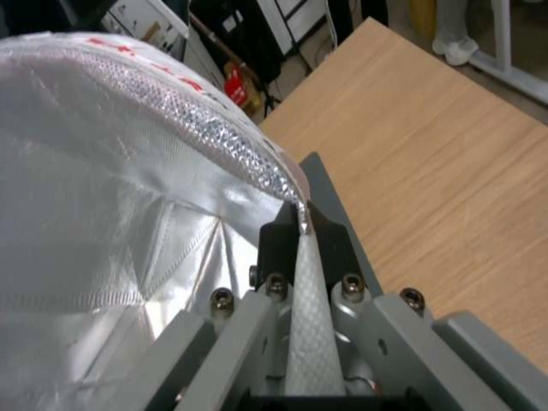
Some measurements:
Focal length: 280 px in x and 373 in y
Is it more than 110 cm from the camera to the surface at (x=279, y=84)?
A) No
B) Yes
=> B
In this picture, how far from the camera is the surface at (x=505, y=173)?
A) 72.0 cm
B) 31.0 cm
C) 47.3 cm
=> B
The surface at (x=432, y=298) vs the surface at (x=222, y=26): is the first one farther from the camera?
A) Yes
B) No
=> B
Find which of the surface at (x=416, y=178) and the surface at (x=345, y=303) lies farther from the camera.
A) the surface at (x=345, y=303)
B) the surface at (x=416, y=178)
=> B
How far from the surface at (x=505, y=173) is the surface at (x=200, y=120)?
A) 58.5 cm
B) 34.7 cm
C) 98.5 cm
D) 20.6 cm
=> B
